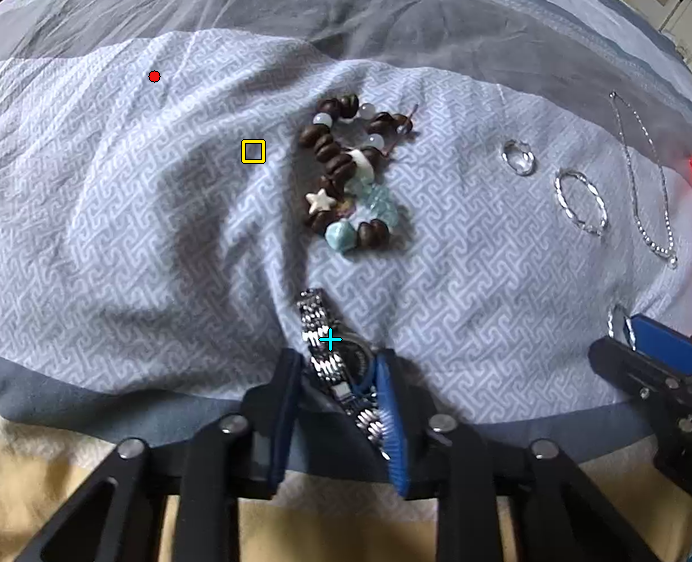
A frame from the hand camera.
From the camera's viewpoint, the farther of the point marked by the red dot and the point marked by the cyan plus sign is the point marked by the red dot.
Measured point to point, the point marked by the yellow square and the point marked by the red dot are 7.9 cm apart.
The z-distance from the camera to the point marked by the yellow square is 11.9 cm.
